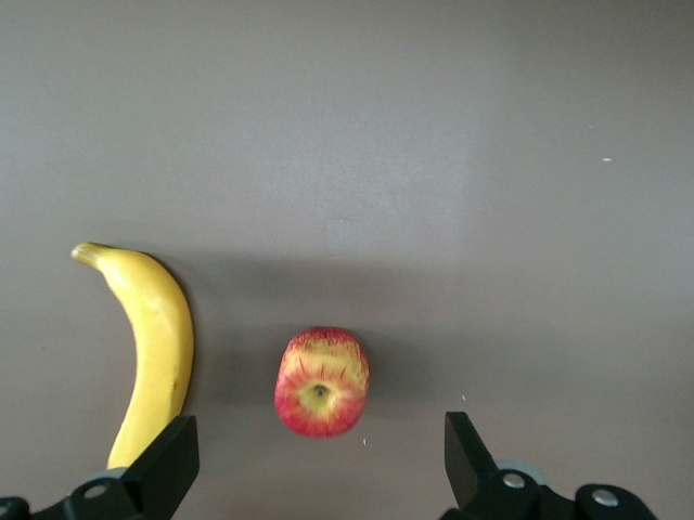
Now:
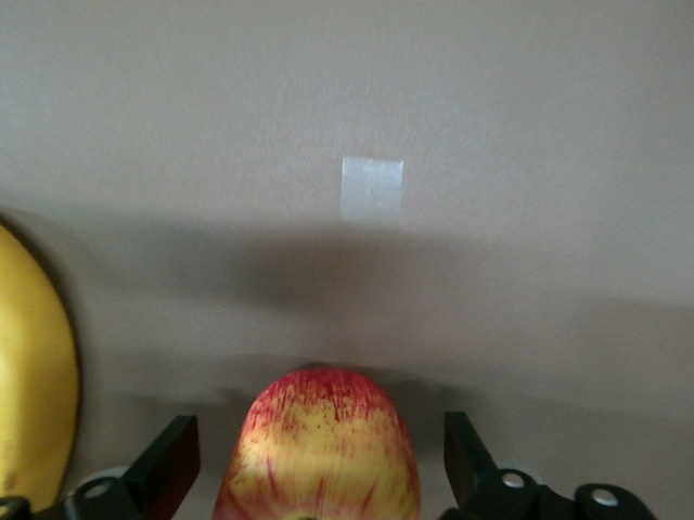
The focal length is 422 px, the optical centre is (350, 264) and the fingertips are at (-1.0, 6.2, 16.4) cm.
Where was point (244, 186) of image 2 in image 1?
[277, 236]
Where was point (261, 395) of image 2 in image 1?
[293, 338]
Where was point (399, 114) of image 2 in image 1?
[355, 197]
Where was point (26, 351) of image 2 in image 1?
[180, 322]
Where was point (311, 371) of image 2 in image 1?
[316, 329]
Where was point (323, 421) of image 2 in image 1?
[323, 345]
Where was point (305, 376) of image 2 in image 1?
[313, 330]
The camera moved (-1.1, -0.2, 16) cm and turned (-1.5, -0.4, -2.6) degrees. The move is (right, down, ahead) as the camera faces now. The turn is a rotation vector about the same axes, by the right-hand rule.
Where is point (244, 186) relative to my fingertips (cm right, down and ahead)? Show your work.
Match in image 1: (277, 236)
Lens distortion: small
With the camera's turn undone = (277, 236) rotated by (1.5, 0.4, 2.6) degrees = (281, 222)
Shift in x = 281 − 244 = 37 px
Pixels from centre = 281 − 350 = -69 px
Depth = (focal length × move right − pixels from centre × move ahead) ÷ shift = (422 × (-1.1) − (-69) × 16) ÷ 37 = (-464.2 − (-1104)) ÷ 37 = 639.8 ÷ 37 = 17.3 cm
Right of the camera = (x − centre x) × depth ÷ focal length = (244 − 350) × 17.3 ÷ 422 = -4.3 cm
Down from the camera = (y − centre y) × depth ÷ focal length = (186 − 264) × 17.3 ÷ 422 = -3.2 cm
Offset = (right, down, depth) − fingertips = (-4.3, -3.2, 17.3) − (-1.0, 6.2, 16.4) = (-3.3, -9.4, 0.9) cm
If I closed now, would that point be between the fingertips? no
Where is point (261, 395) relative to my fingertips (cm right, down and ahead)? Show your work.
Match in image 1: (293, 338)
Lens distortion: small
With the camera's turn undone = (293, 338) rotated by (1.5, 0.4, 2.6) degrees = (293, 324)
Shift in y = 324 − 395 = -71 px
Pixels from centre = 324 − 264 = 60 px
Depth = (focal length × move down − pixels from centre × move ahead) ÷ shift = (422 × (-0.2) − 60 × 16) ÷ (-71) = (-84.4 − 960) ÷ (-71) = -1044.4 ÷ (-71) = 14.7 cm
Right of the camera = (x − centre x) × depth ÷ focal length = (261 − 350) × 14.7 ÷ 422 = -3.1 cm
Down from the camera = (y − centre y) × depth ÷ focal length = (395 − 264) × 14.7 ÷ 422 = 4.6 cm
Offset = (right, down, depth) − fingertips = (-3.1, 4.6, 14.7) − (-1.0, 6.2, 16.4) = (-2.1, -1.6, -1.7) cm
If I closed now, would that point be between the fingertips? no
